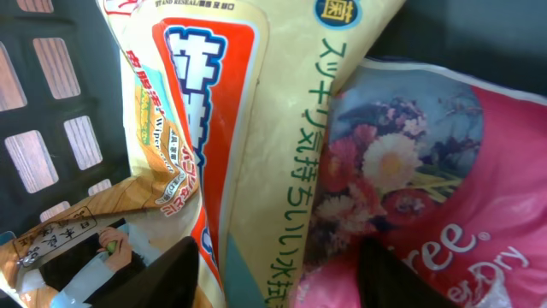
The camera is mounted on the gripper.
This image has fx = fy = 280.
how much up/down does the arm need to go, in the gripper's own frame, to face the yellow packet located at (249, 128) straight on Up: 46 millimeters
how much up/down does the arm need to go, in the gripper's own frame, to face the pink packet located at (427, 188) straight on Up: 31 millimeters
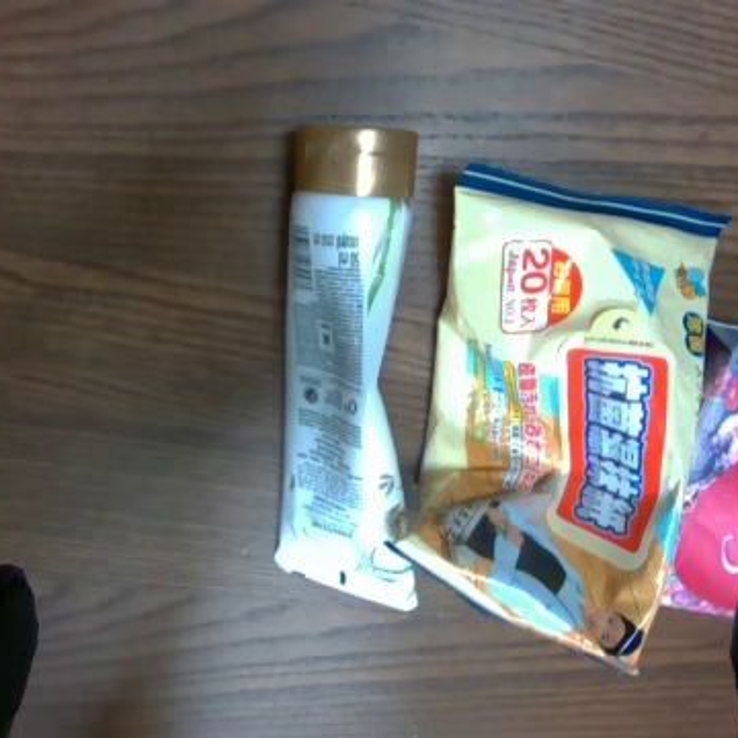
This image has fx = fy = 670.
how much up/down does the arm need to go, in the gripper's own frame, to face the shiny gold cap straight on Up: 34 millimeters
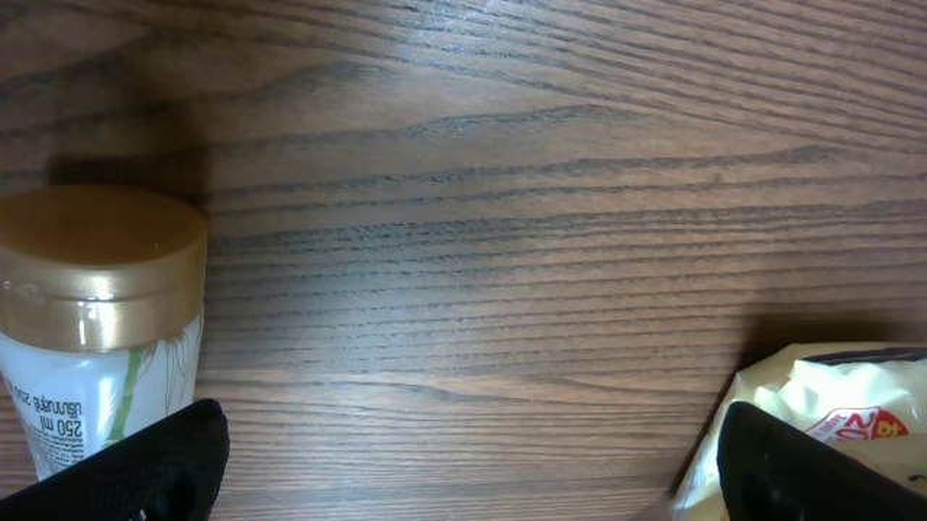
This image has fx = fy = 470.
how much up/down does the arm need to go, in the gripper's own frame, to face the gold cap located at (94, 310) straight on Up: 13 millimeters
